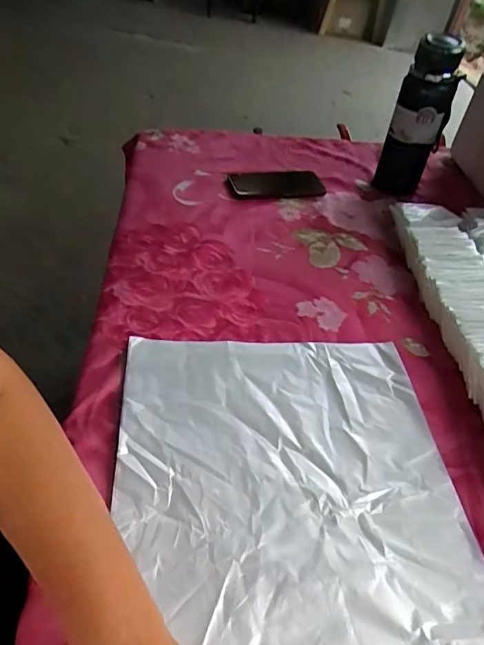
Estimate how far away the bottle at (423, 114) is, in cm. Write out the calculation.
Edges: (449, 33), (390, 195)
Actual span ≈ 27.2 cm
Apparent span = √((449 - 390)² + (195 - 33)²) = 172 px
Focal length ≈ 470 px
Depth = focal length × actual span / apparent span = 470 × 27.2 / 172 = 74.3 cm
